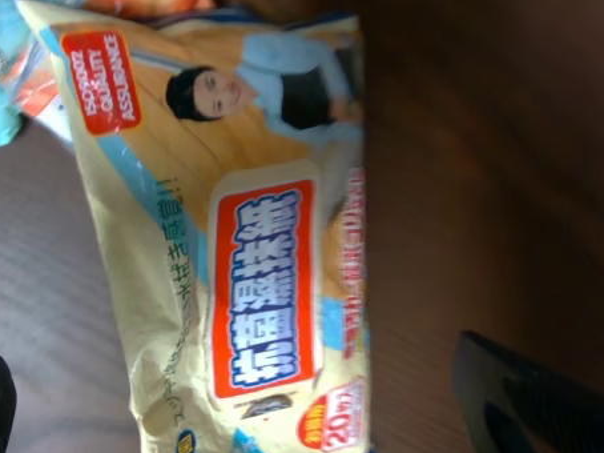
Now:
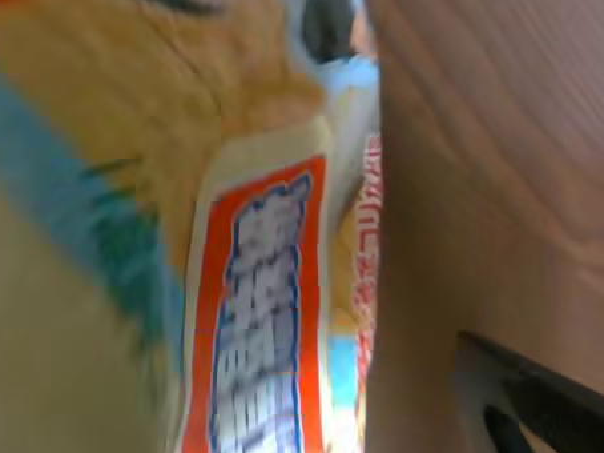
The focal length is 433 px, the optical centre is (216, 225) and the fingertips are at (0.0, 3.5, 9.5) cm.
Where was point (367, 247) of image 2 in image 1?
[352, 241]
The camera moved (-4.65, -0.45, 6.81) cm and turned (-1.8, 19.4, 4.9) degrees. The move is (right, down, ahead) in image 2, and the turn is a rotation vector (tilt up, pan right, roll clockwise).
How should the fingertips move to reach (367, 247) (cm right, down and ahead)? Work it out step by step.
Same point in image 1: (352, 241)
Lens distortion: small
With the camera's turn undone = (352, 241) rotated by (1.8, -19.4, -4.9) degrees = (202, 222)
Parallax in x = 202 − 367 = -165 px
Pixels from centre = 202 − 216 = -14 px
Depth = (focal length × move right − pixels from centre × move ahead) ÷ parallax = (433 × (-4.65) − (-14) × 6.81) ÷ (-165) = (-2013.45 − (-95.34)) ÷ (-165) = -1918.11 ÷ (-165) = 11.6 cm
Right of the camera = (x − centre x) × depth ÷ focal length = (367 − 216) × 11.6 ÷ 433 = 4.0 cm
Down from the camera = (y − centre y) × depth ÷ focal length = (247 − 225) × 11.6 ÷ 433 = 0.6 cm
From the fingertips = (right, down, depth) − fingertips = (4.0, 0.6, 11.6) − (0.0, 3.5, 9.5) = (4.0, -2.9, 2.1) cm
Is that point where the fingertips would close? no
